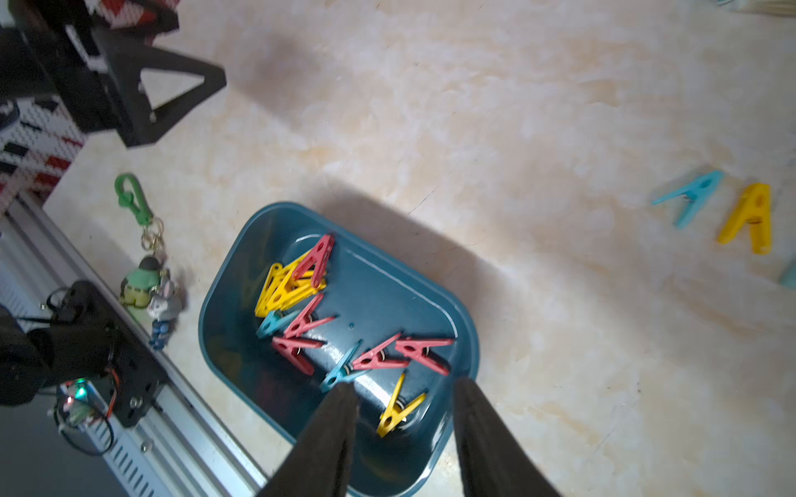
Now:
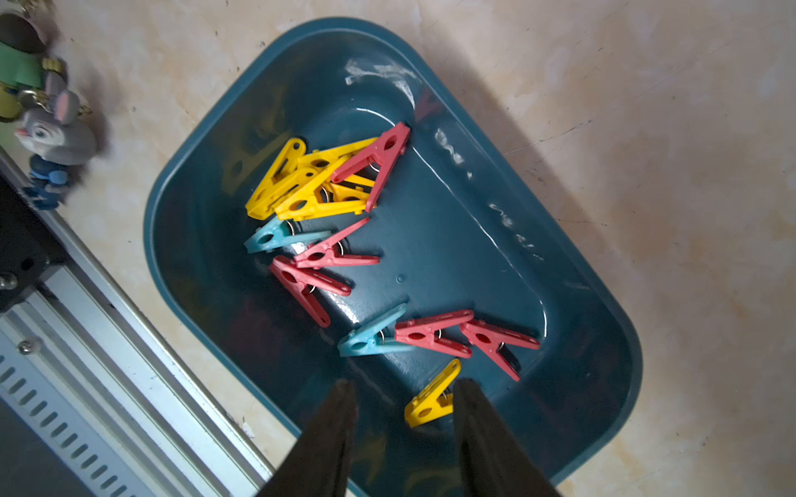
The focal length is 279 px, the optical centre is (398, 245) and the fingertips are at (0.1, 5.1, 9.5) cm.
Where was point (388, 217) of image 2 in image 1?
[336, 290]
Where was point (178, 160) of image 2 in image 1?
[211, 292]
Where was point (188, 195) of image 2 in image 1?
[219, 310]
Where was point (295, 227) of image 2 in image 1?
[282, 314]
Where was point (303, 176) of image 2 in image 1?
[278, 281]
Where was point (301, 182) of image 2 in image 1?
[277, 285]
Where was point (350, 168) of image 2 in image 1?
[302, 268]
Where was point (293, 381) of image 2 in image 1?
[296, 417]
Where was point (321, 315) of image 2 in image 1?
[307, 367]
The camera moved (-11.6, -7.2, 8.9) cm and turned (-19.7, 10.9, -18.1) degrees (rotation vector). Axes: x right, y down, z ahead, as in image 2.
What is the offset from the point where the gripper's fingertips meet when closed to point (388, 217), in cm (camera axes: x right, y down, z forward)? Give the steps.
Same point in image 1: (336, 290)
Lens distortion: small
With the camera's turn undone = (336, 290) rotated by (19.7, -10.9, 18.1) degrees = (280, 162)
Parallax in x = 280 - 388 = -108 px
Pixels from centre = 280 - 398 = -118 px
Depth = (focal length * move right - pixels from centre * move ahead) / parallax = (279 * (-11.6) - (-118) * 8.9) / (-108) = (-3236.4 - (-1050.2)) / (-108) = -2186.2 / (-108) = 20.2 cm
Right of the camera = (x - centre x) * depth / focal length = (388 - 398) * 20.2 / 279 = -0.7 cm
Down from the camera = (y - centre y) * depth / focal length = (217 - 245) * 20.2 / 279 = -2.0 cm
Offset = (right, down, depth) - fingertips = (-0.7, -2.0, 20.2) - (0.1, 5.1, 9.5) = (-0.8, -7.1, 10.7) cm
Between the fingers? no
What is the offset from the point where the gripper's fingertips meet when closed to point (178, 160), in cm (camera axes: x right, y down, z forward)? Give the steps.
Same point in image 1: (211, 292)
Lens distortion: small
With the camera's turn undone = (211, 292) rotated by (19.7, -10.9, 18.1) degrees = (121, 112)
Parallax in x = 121 - 178 = -57 px
Pixels from centre = 121 - 398 = -277 px
Depth = (focal length * move right - pixels from centre * move ahead) / parallax = (279 * (-11.6) - (-277) * 8.9) / (-57) = (-3236.4 - (-2465.3)) / (-57) = -771.1 / (-57) = 13.5 cm
Right of the camera: about -10.7 cm
Down from the camera: about -3.8 cm
Offset = (right, down, depth) - fingertips = (-10.7, -3.8, 13.5) - (0.1, 5.1, 9.5) = (-10.8, -8.9, 4.0) cm
Between the fingers? no
